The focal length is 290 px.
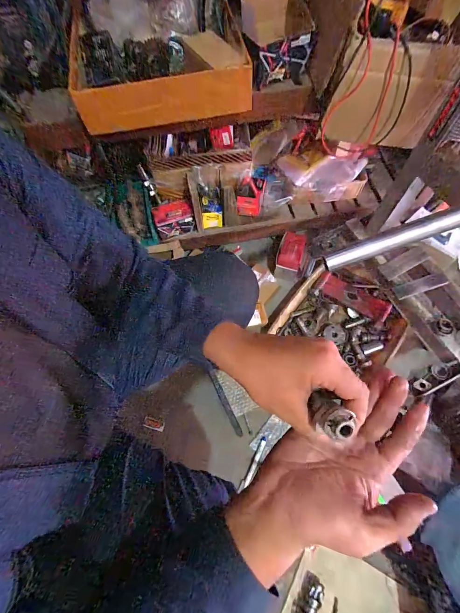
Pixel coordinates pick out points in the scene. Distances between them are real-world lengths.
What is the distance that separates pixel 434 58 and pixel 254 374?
52.1 cm

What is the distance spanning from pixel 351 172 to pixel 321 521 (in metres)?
0.796

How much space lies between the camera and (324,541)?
8.63 inches

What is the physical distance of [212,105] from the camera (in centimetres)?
46.0

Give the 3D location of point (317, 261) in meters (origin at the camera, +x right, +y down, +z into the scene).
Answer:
(0.256, -0.131, 0.859)

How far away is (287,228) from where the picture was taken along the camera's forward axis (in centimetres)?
85.8

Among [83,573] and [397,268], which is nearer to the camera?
[83,573]

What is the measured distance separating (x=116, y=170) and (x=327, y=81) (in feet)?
1.728

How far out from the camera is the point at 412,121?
1.681 ft

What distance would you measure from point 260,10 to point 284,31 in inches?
2.13

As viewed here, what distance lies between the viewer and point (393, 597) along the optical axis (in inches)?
22.60

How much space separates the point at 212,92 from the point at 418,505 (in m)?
0.551

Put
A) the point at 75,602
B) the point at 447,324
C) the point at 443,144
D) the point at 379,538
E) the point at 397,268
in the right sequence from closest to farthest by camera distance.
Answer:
the point at 379,538
the point at 75,602
the point at 443,144
the point at 447,324
the point at 397,268

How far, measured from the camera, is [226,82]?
0.429 meters

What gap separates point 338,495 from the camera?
0.231 meters

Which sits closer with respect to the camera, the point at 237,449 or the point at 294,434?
the point at 294,434

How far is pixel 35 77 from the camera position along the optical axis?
0.472 metres

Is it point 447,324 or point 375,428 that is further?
point 447,324

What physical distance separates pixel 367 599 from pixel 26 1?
3.840 ft

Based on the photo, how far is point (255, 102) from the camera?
20.24 inches

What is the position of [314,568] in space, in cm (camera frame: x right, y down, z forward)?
(17.7, 54.9, 60.9)

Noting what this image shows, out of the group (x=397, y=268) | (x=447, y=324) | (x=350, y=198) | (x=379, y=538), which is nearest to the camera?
(x=379, y=538)

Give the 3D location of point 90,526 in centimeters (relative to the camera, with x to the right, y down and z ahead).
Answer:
(-15.7, 24.8, 32.9)
